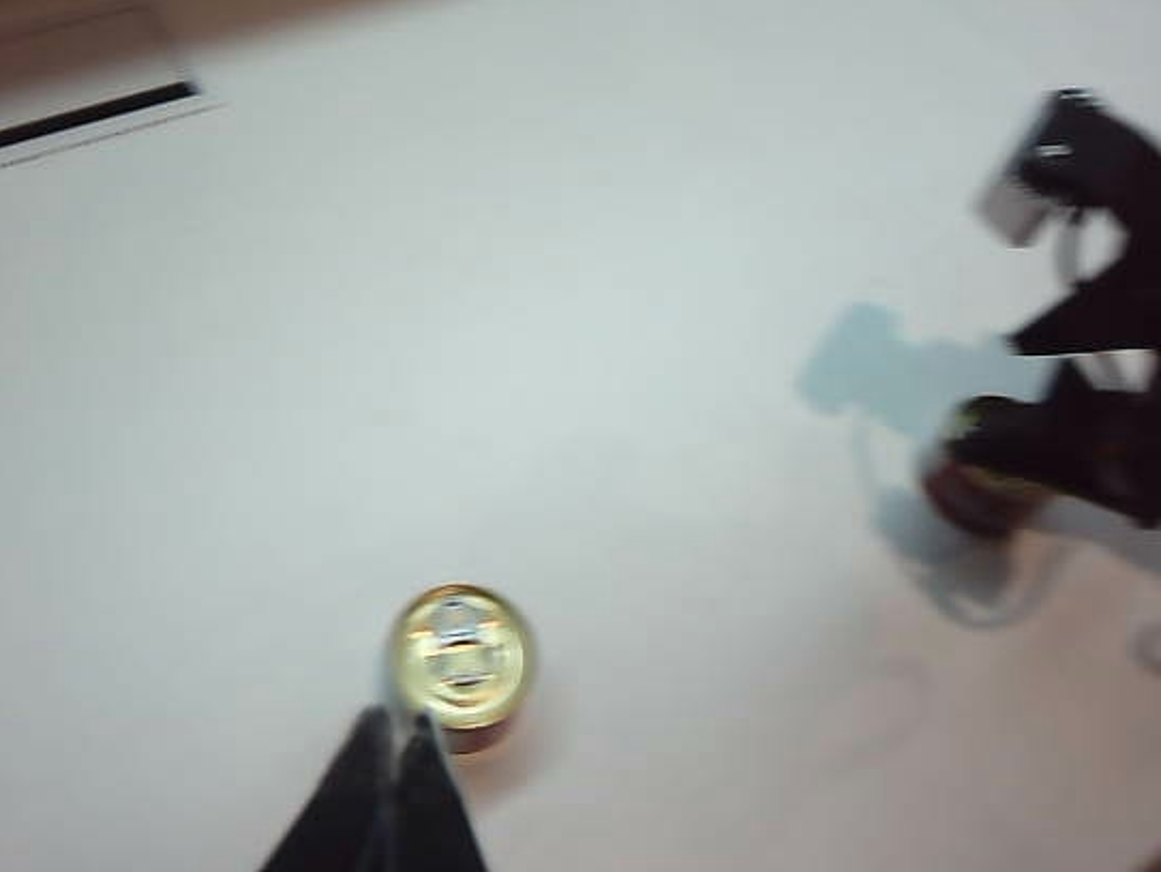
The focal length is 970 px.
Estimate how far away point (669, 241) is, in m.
0.547
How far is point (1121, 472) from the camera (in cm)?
33.5
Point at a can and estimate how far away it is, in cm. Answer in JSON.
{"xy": [463, 656], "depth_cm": 32.7}
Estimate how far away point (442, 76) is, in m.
0.616
